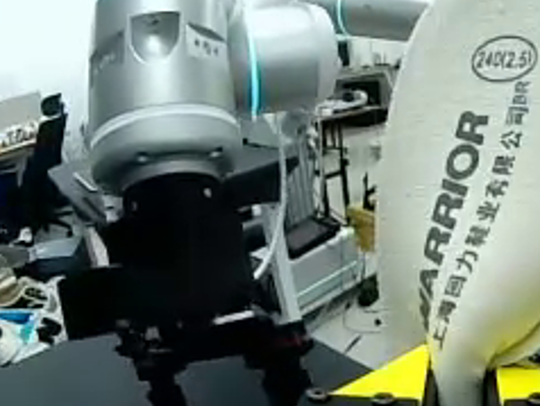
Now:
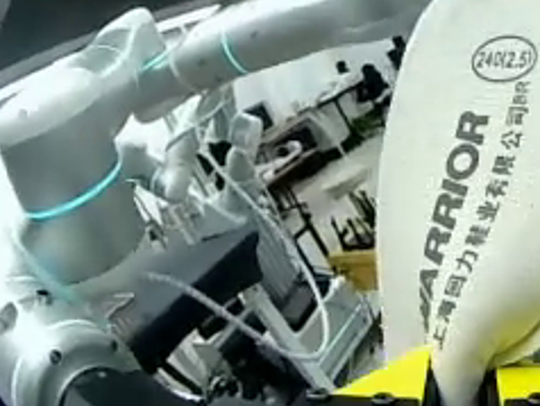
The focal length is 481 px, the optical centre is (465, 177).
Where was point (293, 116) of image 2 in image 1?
[370, 66]
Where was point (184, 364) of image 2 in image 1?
hidden
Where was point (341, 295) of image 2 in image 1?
[344, 246]
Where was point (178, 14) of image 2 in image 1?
out of view
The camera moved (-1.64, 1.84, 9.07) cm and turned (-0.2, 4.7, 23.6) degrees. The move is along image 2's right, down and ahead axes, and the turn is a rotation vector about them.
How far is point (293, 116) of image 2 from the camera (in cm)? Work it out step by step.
Same point in image 1: (370, 66)
Lens distortion: too large to triangulate
Depth by eye ≈ 580.3 cm
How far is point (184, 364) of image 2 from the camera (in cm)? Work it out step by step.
Same point in image 1: hidden, so can't triangulate
Depth by eye ≈ 173.5 cm
